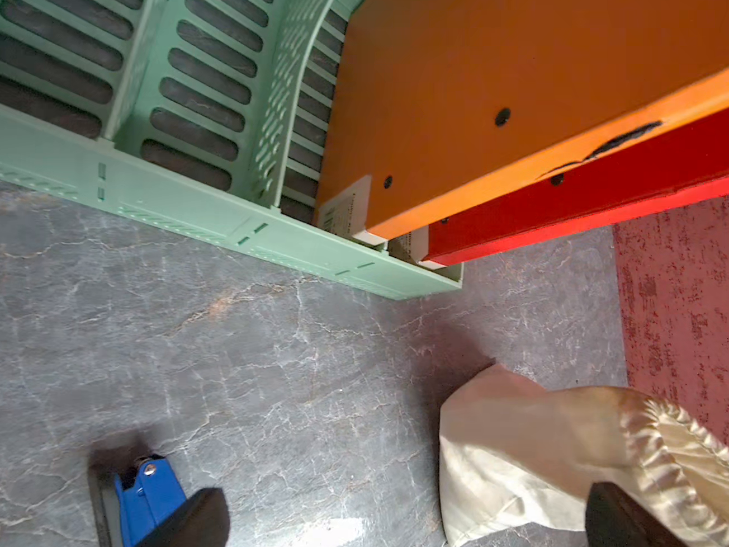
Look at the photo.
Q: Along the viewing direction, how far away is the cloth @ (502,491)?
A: 31.0cm
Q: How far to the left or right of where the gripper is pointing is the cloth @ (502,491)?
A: Right 7.8cm
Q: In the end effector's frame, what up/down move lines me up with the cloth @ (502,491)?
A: Down 19.0cm
